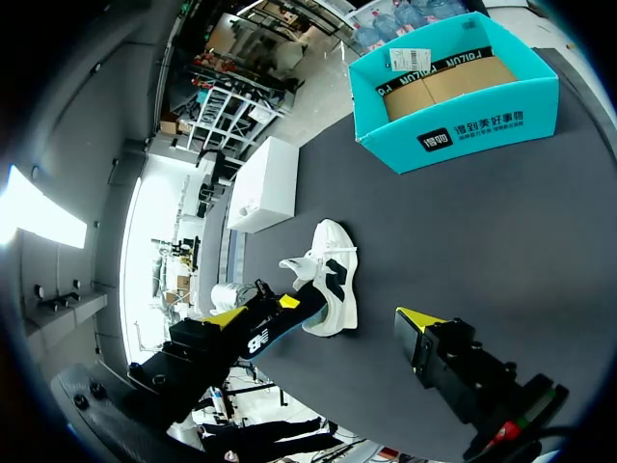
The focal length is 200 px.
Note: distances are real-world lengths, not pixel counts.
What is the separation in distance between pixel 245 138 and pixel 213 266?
327.4 cm

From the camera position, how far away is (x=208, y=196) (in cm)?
328.2

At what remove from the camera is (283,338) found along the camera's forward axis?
26.19 inches

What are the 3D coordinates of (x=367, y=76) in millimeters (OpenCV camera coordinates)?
(121, -435, 410)

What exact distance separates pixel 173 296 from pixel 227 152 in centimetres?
374.0

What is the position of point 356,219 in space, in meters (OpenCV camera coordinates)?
(0.084, -0.046, 0.505)

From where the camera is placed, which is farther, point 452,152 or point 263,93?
point 263,93

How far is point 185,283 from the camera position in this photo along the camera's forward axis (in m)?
3.587

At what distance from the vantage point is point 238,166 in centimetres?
368.4

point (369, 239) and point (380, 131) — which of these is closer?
point (380, 131)

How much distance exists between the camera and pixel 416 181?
391 millimetres

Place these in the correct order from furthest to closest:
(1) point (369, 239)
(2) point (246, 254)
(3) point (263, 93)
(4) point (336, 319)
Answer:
1. (3) point (263, 93)
2. (2) point (246, 254)
3. (1) point (369, 239)
4. (4) point (336, 319)

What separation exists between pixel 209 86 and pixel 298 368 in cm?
363.2

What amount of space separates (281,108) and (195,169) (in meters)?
2.771

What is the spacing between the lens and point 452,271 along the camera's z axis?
311mm

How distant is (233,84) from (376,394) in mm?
3587

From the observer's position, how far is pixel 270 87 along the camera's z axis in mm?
2843

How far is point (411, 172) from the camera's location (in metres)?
0.403

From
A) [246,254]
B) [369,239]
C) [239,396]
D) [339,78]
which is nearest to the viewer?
[369,239]

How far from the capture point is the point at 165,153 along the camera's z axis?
3.560 metres

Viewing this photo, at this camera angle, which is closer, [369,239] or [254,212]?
[369,239]

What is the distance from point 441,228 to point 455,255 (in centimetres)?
6.0

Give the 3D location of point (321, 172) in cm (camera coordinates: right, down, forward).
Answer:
(-0.5, -21.6, 64.5)
